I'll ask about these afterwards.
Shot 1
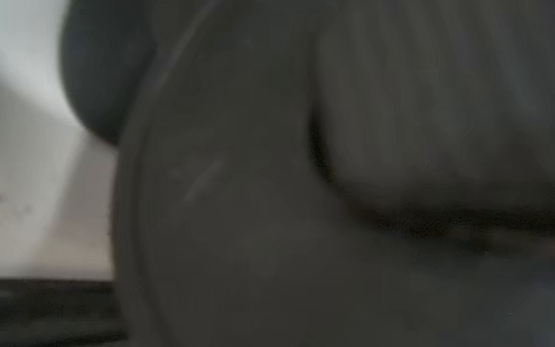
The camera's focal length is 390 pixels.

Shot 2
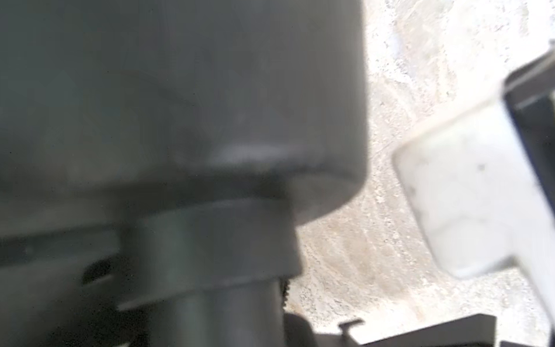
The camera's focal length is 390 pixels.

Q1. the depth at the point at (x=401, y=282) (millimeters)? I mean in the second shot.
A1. 268mm.

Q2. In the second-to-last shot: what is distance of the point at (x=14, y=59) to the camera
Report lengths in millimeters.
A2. 54mm.

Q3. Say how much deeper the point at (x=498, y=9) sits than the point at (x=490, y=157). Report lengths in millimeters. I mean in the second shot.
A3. 292mm.

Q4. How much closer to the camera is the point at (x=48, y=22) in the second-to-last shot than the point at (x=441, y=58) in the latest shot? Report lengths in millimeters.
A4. 278mm.

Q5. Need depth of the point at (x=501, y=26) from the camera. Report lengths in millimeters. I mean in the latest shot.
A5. 359mm.

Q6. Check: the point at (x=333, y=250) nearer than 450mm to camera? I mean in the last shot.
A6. Yes.

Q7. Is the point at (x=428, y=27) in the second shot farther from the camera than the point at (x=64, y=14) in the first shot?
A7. Yes.

